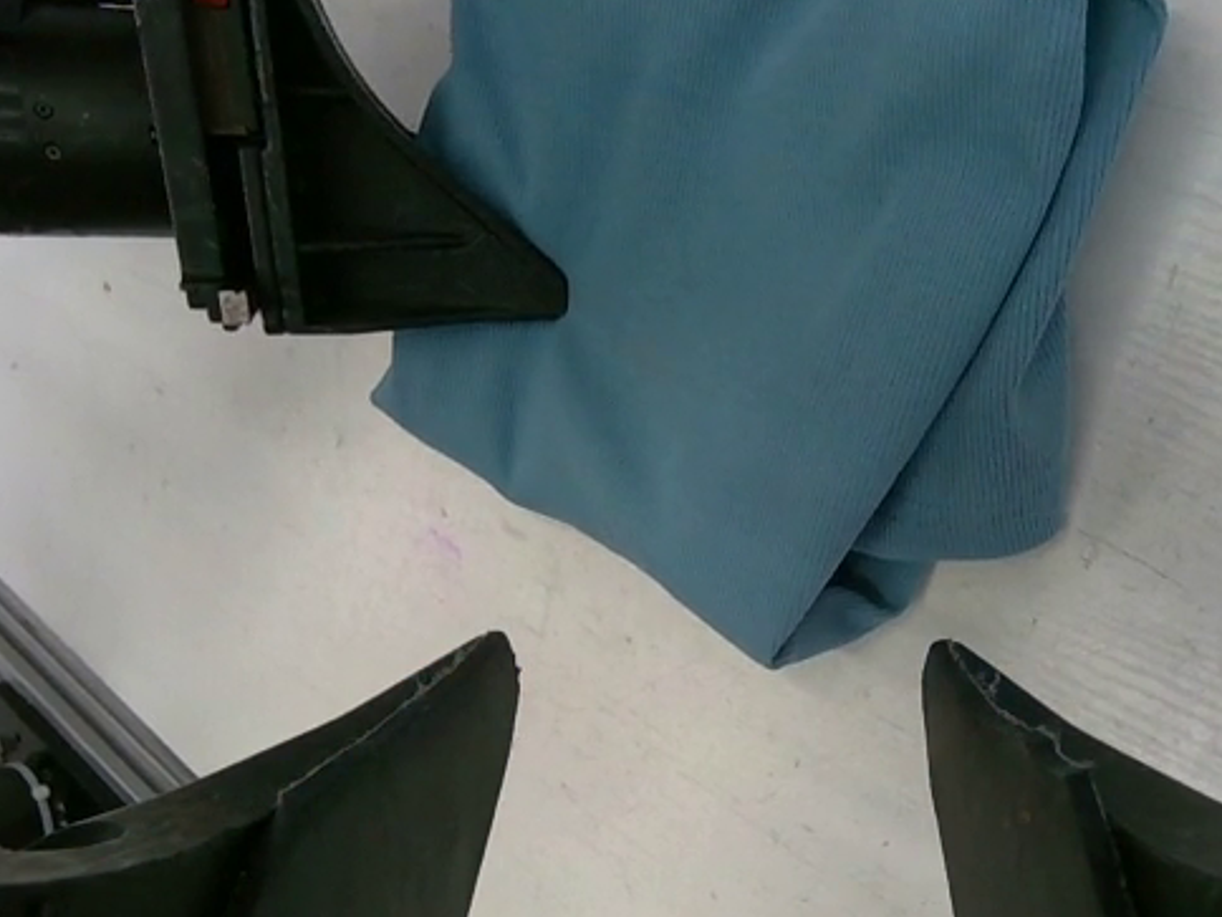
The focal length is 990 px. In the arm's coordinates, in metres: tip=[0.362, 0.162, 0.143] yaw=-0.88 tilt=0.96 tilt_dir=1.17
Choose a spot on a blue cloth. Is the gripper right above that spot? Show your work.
Blue cloth: pixel (804, 160)
Where the gripper would land: (1002, 589)
Error right in the image ≈ -0.042 m
Error up in the image ≈ 0.106 m
Image right, in the arm's axes = (cos(yaw), sin(yaw)) = (cos(-0.88), sin(-0.88)) = (0.637, -0.771)
Image up, in the arm's axes = (-sin(yaw), cos(yaw)) = (0.771, 0.637)
Move = error right × image right + error up × image up = -0.042 × (0.637, -0.771) + 0.106 × (0.771, 0.637) = (0.055, 0.100) m
New position = tip + move = (0.362, 0.162) + (0.055, 0.100) = (0.417, 0.262) m
Length of the move = √(0.055² + 0.100²) = 0.114 m
Lined up (within 0.02 m)? 0.114 ≥ 0.02, so no
